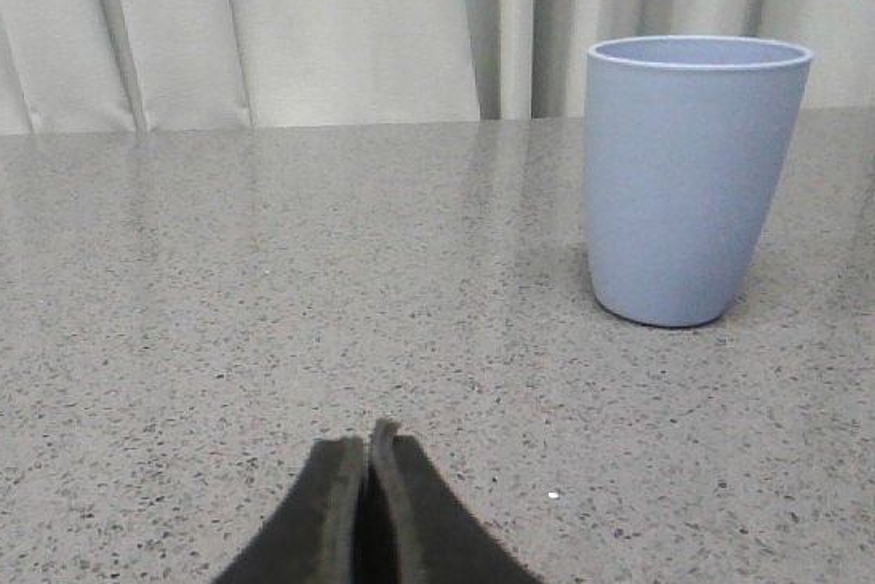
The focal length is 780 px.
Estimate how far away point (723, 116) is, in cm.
26.8
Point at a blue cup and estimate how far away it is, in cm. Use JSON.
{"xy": [691, 180], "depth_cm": 28.2}
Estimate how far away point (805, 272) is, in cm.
36.8
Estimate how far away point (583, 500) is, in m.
0.23
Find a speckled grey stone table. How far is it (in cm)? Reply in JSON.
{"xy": [171, 327], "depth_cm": 33.4}
